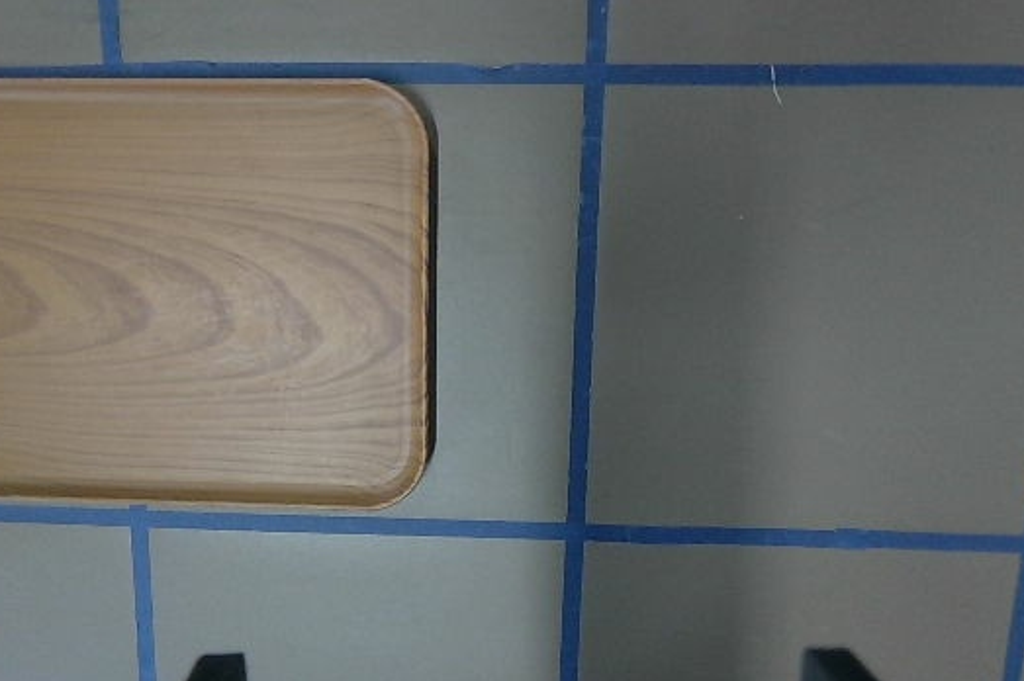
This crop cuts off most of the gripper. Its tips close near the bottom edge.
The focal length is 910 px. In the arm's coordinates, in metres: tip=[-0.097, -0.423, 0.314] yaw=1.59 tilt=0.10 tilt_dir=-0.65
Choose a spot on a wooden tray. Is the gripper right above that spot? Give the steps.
Wooden tray: pixel (126, 286)
Where the gripper would land: (511, 343)
Offset right in the picture ≈ -0.203 m
Offset up in the picture ≈ 0.031 m
Picture right, in the arm's axes = (cos(yaw), sin(yaw)) = (cos(1.59), sin(1.59)) = (-0.019, 1.000)
Picture up, in the arm's axes = (-sin(yaw), cos(yaw)) = (-1.000, -0.019)
Move = offset right × picture right + offset up × picture up = -0.203 × (-0.019, 1.000) + 0.031 × (-1.000, -0.019) = (-0.027, -0.204) m
Goal = tip + move = (-0.097, -0.423) + (-0.027, -0.204) = (-0.124, -0.627) m
Length of the move = √((-0.027)² + (-0.204)²) = 0.206 m
Lined up (within 0.02 m)? 0.206 ≥ 0.02, so no
